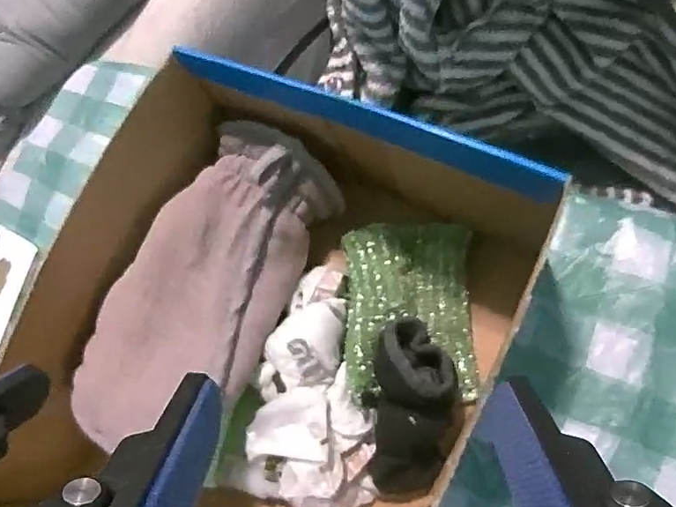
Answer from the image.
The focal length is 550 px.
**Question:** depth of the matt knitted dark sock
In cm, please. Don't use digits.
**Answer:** twenty-five centimetres

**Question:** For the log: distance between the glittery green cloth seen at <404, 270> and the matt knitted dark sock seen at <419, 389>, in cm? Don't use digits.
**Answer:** eight centimetres

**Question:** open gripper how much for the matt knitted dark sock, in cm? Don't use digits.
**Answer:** four centimetres

